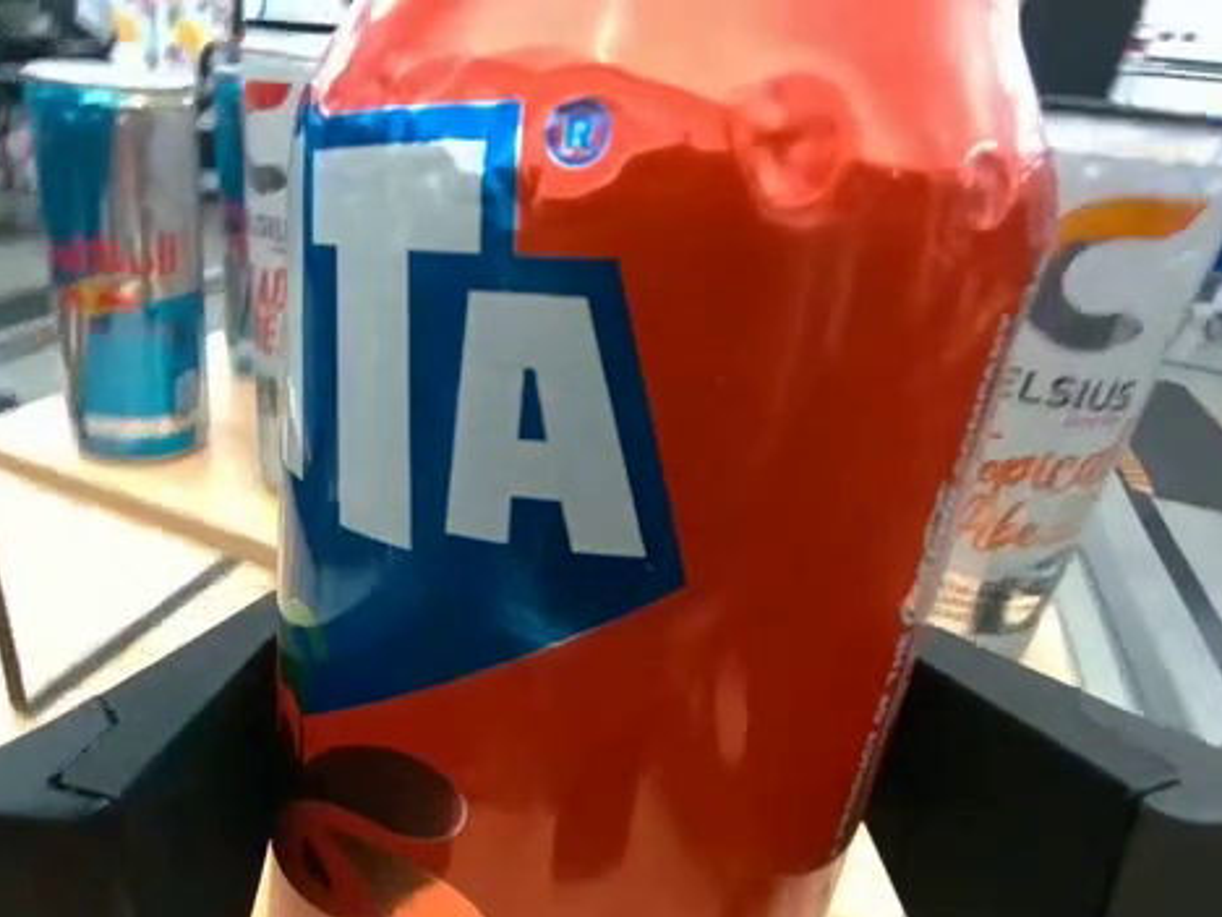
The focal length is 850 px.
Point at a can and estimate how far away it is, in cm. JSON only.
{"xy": [110, 108], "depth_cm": 26.4}
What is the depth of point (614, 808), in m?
0.07
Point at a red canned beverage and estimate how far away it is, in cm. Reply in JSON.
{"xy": [672, 218], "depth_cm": 5.4}
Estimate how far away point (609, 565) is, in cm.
6.1
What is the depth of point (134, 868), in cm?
6.1
